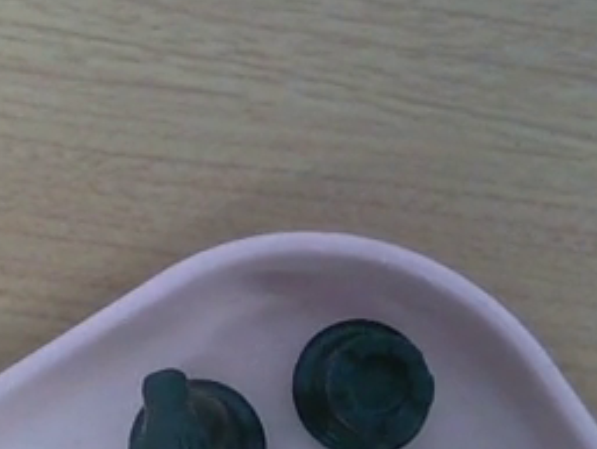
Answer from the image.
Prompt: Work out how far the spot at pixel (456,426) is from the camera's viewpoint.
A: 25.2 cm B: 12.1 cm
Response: B

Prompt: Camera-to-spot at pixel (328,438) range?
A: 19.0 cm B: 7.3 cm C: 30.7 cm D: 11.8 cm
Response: D

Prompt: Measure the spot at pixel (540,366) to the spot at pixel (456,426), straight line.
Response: 1.4 cm

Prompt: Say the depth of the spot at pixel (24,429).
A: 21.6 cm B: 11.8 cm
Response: B

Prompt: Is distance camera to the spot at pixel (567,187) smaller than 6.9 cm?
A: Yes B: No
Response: B

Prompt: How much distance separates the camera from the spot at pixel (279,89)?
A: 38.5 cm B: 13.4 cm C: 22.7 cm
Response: B

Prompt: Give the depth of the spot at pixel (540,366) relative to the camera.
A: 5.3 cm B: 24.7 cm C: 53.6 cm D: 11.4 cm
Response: D

